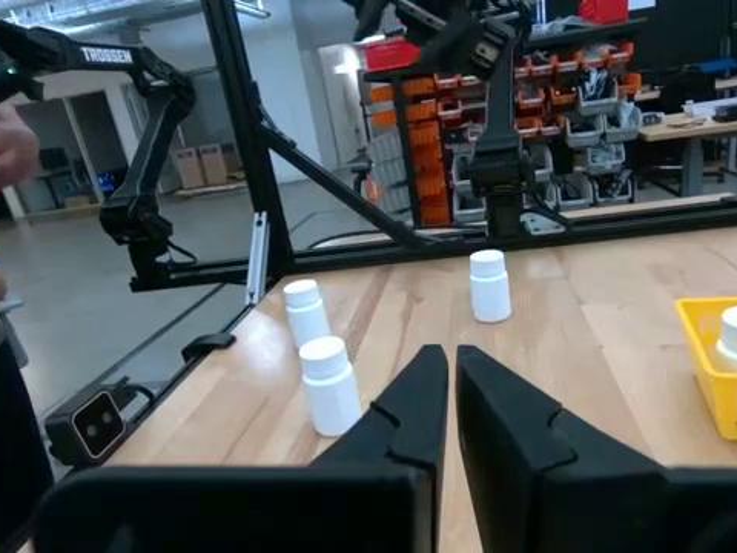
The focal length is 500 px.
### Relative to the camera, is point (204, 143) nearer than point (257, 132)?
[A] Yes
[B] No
[B]

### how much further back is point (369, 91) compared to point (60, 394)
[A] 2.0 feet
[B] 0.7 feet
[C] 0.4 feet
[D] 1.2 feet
[D]

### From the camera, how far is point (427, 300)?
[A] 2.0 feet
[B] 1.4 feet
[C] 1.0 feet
[A]

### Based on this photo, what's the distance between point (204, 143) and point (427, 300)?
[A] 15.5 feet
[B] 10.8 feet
[A]

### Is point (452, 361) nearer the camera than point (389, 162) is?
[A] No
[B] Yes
[B]

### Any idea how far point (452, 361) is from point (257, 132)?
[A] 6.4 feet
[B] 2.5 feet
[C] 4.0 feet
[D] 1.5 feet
[D]

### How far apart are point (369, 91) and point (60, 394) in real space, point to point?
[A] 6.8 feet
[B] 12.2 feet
[A]

